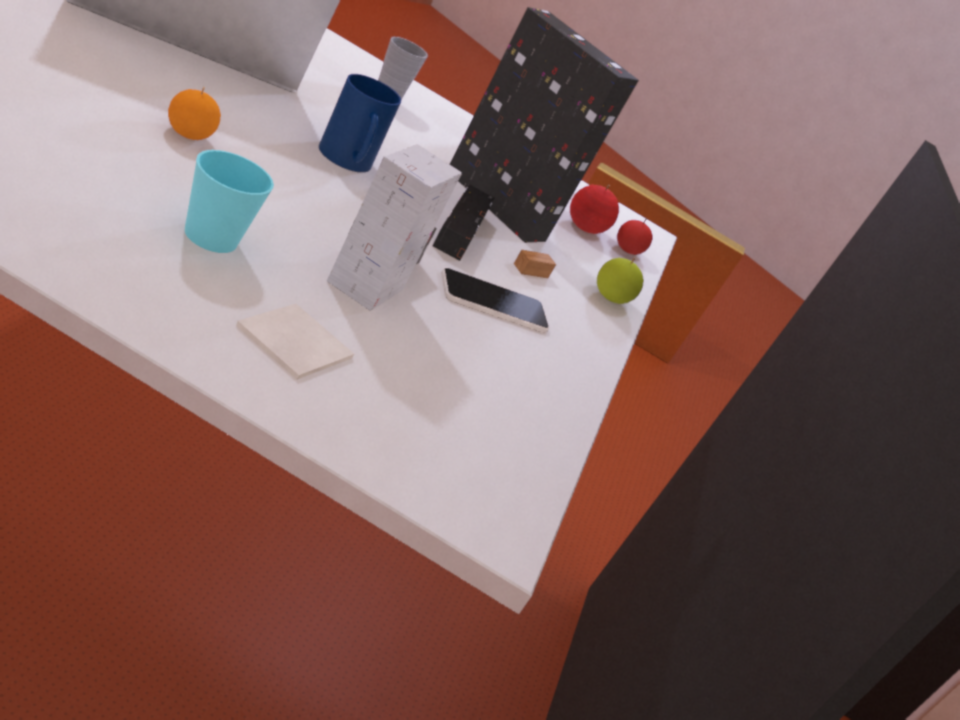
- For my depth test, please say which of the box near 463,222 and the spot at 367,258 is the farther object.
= box near 463,222
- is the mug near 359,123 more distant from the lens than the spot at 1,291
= Yes
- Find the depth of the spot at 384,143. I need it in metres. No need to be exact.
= 1.7
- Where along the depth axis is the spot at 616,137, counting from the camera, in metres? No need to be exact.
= 5.0
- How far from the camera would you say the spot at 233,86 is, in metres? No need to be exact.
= 1.6
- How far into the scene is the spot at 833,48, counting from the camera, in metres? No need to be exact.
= 4.3
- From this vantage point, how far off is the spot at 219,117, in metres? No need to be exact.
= 1.4
